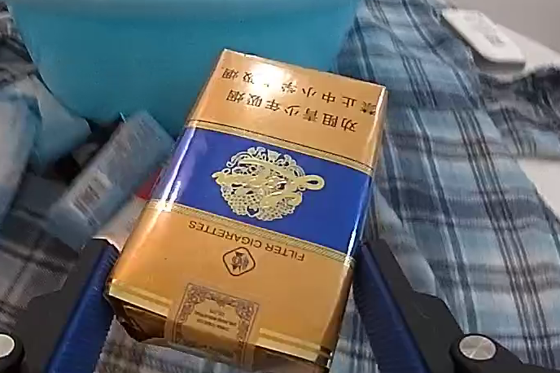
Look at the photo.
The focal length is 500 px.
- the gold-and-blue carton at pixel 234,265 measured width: 0.051 metres.
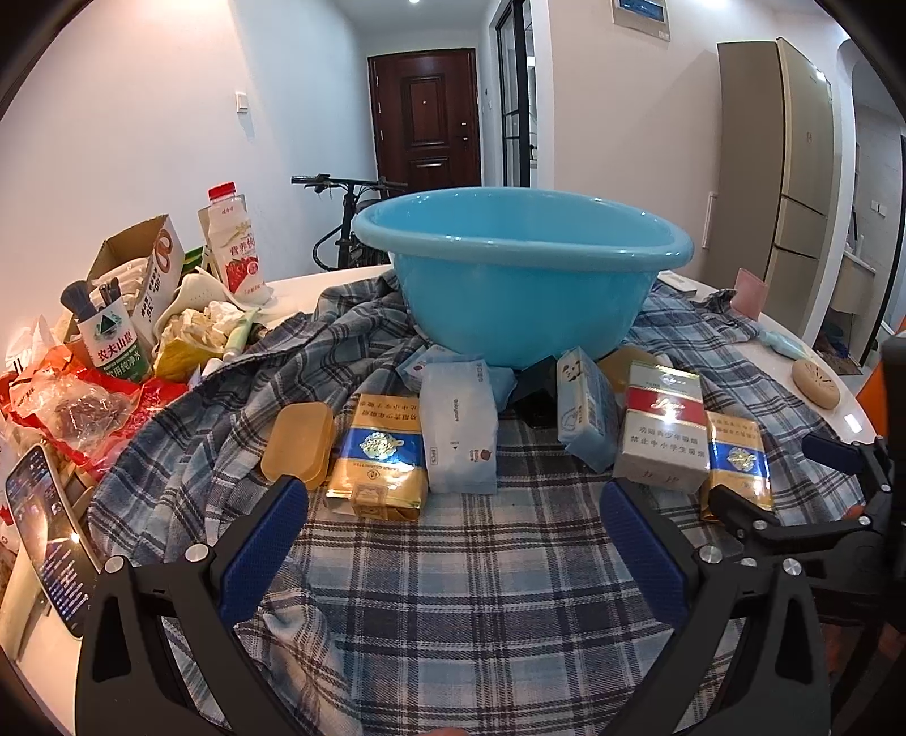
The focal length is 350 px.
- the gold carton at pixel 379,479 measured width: 0.052 metres.
